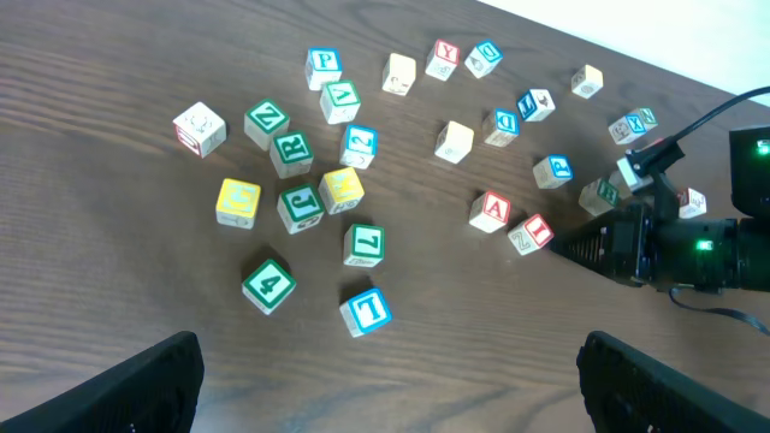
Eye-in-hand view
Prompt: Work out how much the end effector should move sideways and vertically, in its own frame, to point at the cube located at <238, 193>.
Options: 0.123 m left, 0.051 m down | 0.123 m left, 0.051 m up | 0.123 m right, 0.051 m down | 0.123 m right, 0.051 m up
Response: 0.123 m left, 0.051 m down

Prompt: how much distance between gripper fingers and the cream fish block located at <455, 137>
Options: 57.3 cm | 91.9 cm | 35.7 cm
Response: 35.7 cm

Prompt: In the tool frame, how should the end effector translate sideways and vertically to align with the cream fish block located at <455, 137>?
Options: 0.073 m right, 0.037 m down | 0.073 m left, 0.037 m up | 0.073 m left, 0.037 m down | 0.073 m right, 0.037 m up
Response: 0.073 m right, 0.037 m down

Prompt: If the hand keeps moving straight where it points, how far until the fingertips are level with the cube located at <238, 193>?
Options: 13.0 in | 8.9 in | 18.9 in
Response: 8.9 in

